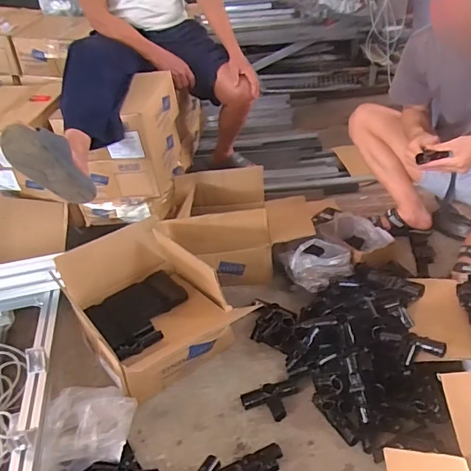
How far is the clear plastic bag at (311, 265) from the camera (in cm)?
129.5
